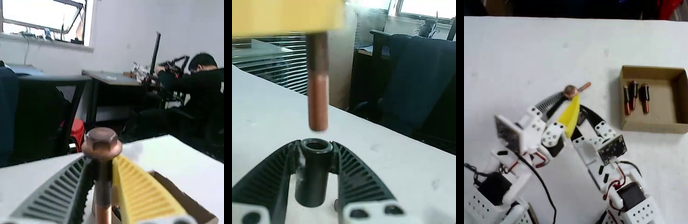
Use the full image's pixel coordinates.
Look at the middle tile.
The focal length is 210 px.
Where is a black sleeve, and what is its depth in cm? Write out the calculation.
Position in the image: (313, 175)
Edges: (311, 207), (317, 138)
Span in pixels = √((317 − 311)² + (207 − 138)²) = 69 px
Real span ≈ 4.2 cm
Distance from the camera = focal length × real span ÷ span in pixels = 210 × 4.2 ÷ 69 = 12.8 cm
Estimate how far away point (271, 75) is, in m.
1.03
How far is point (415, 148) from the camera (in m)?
0.41
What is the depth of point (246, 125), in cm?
40.6
